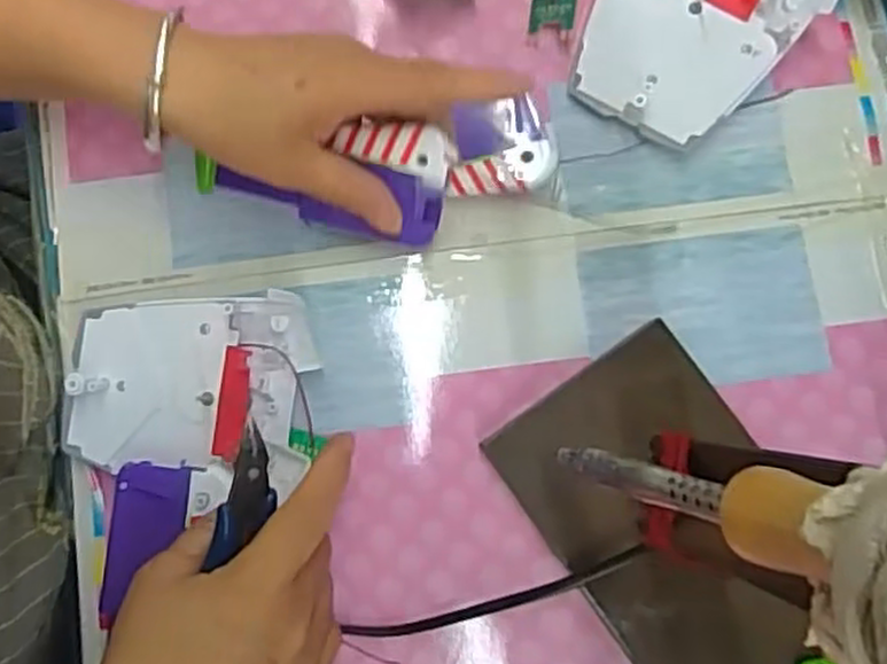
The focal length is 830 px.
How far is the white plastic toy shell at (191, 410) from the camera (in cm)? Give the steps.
Opposite edges: (73, 366), (321, 366)
True span ≈ 11.2 cm
Span in the image = 321 − 73 = 248 px
Depth = focal length × true span / span in the image = 830 × 11.2 / 248 = 37.5 cm
